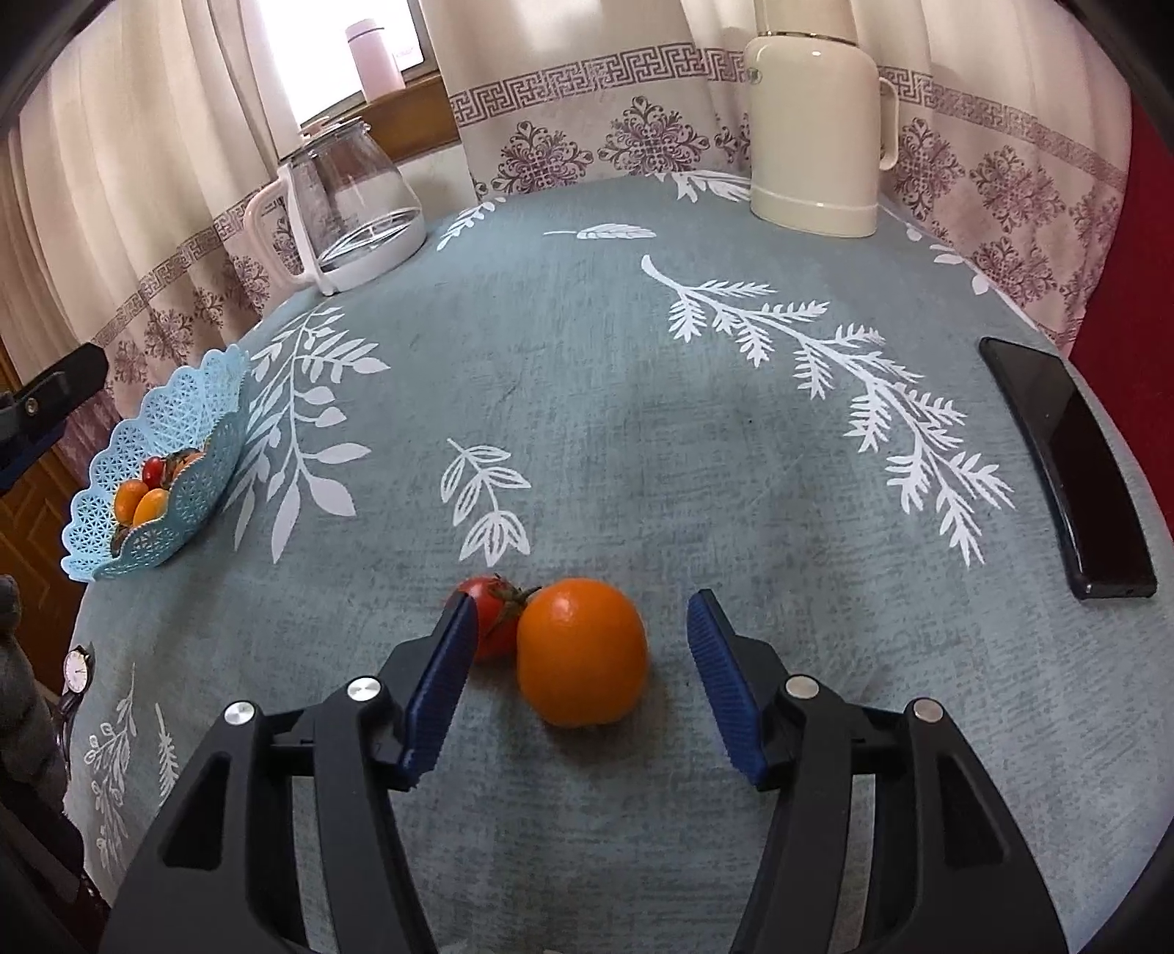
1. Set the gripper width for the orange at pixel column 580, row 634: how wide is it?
3.3 cm
